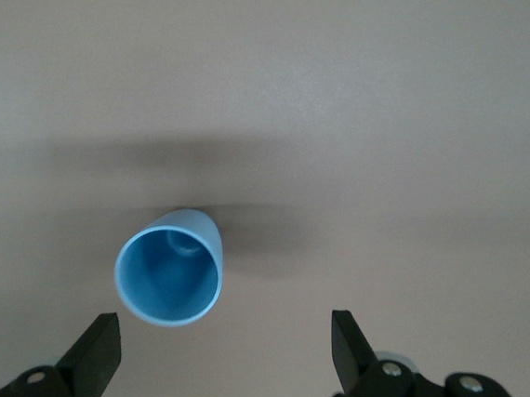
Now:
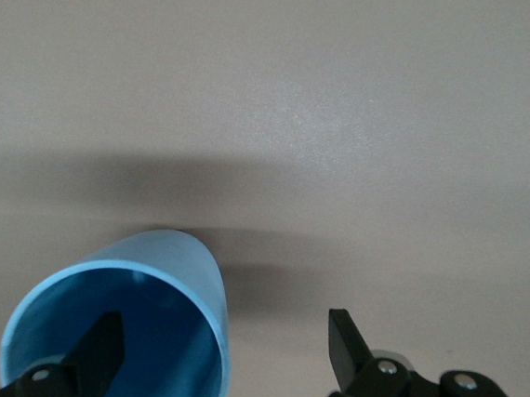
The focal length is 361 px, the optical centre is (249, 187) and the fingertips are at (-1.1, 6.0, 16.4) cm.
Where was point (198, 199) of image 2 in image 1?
[211, 178]
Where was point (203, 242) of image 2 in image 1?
[214, 220]
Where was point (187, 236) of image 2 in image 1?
[201, 215]
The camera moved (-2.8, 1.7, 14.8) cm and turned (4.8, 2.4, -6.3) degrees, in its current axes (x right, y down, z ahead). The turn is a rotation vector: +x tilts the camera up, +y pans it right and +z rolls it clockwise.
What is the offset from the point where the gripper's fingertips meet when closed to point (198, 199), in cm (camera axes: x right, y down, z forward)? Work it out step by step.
In image 1: (211, 178)
Lens distortion: small
Corrected for the turn = (211, 178) rotated by (-4.8, -2.4, 6.3) degrees = (195, 203)
Parallax in y = 203 − 199 = 4 px, too small to triangulate
Depth ≈ 21.6 cm
Right of the camera = (x − centre x) × depth ÷ focal length = (198 − 249) × 21.6 ÷ 361 = -3.1 cm
Down from the camera = (y − centre y) × depth ÷ focal length = (199 − 187) × 21.6 ÷ 361 = 0.7 cm
From the fingertips = (right, down, depth) − fingertips = (-3.1, 0.7, 21.6) − (-1.1, 6.0, 16.4) = (-2.0, -5.3, 5.2) cm
Would the fingertips close on that exact spot? no
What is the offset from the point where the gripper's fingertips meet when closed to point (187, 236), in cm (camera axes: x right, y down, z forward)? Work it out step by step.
In image 1: (201, 215)
Lens distortion: small
Corrected for the turn = (201, 215) rotated by (-4.8, -2.4, 6.3) degrees = (180, 240)
Parallax in x = 180 − 187 = -7 px, too small to triangulate
Depth ≈ 21.0 cm
Right of the camera = (x − centre x) × depth ÷ focal length = (187 − 249) × 21.0 ÷ 361 = -3.6 cm
Down from the camera = (y − centre y) × depth ÷ focal length = (236 − 187) × 21.0 ÷ 361 = 2.9 cm
From the fingertips = (right, down, depth) − fingertips = (-3.6, 2.9, 21.0) − (-1.1, 6.0, 16.4) = (-2.5, -3.1, 4.6) cm
Would the fingertips close on that exact spot? no
